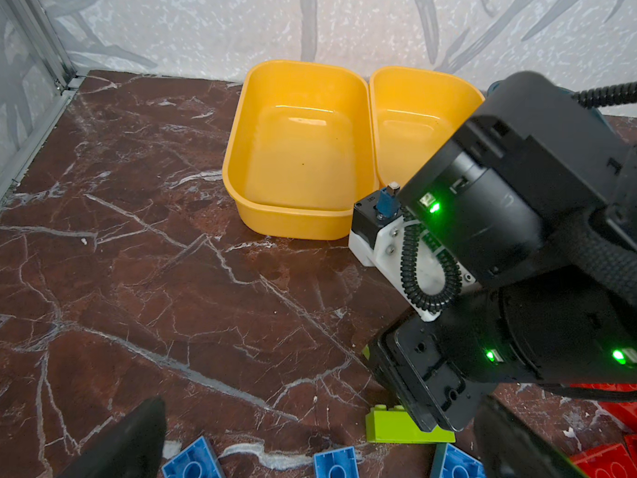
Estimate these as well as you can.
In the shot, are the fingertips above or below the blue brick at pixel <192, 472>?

above

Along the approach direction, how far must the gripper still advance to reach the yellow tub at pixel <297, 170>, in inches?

13.6 in

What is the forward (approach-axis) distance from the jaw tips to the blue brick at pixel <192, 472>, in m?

0.073 m

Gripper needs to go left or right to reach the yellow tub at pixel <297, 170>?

left

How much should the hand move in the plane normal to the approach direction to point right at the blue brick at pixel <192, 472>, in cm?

left by 9.2 cm, then down by 15.9 cm

